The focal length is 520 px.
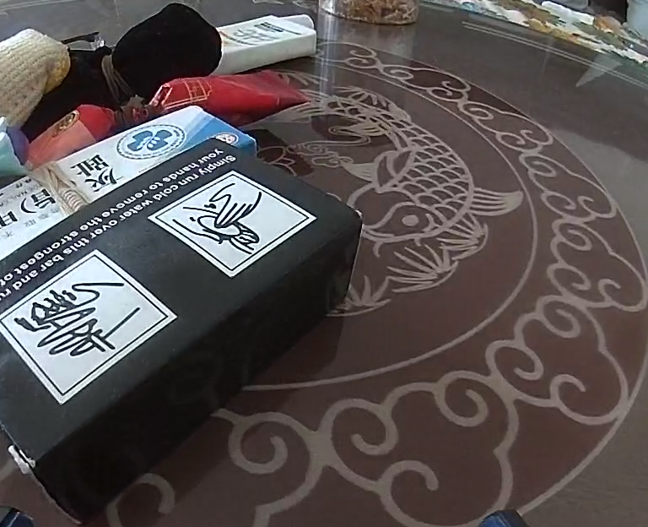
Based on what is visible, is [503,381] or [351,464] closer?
[351,464]

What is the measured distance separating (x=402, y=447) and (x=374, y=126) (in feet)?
0.539

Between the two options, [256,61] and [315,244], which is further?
[256,61]

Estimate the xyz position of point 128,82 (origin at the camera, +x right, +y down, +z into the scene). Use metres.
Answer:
(-0.086, -0.087, 0.219)

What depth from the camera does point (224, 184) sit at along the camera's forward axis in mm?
140

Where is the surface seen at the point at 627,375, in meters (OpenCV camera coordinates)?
(0.104, 0.032, 0.152)

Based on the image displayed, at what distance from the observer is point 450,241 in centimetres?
18.6

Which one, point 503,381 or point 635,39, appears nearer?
point 503,381

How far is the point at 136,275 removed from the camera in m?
0.111

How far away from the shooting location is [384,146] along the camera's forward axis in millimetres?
231

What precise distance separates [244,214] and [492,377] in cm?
8.3

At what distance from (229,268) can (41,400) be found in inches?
1.99

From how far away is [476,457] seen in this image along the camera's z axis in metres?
0.125

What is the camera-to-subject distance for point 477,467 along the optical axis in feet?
0.403

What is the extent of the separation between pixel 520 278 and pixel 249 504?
12.2cm

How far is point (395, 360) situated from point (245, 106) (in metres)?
0.125

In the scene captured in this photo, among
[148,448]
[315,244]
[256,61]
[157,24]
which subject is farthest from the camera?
[256,61]

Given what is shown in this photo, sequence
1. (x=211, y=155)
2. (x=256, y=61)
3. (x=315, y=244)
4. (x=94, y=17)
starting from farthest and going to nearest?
1. (x=94, y=17)
2. (x=256, y=61)
3. (x=211, y=155)
4. (x=315, y=244)

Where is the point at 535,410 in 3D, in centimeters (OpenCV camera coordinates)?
(6.2, 3.9, 13.8)

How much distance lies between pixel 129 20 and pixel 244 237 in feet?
1.085

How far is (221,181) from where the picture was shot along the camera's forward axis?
140mm

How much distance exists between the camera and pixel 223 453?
0.387 ft

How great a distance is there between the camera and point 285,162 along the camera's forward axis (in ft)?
0.698
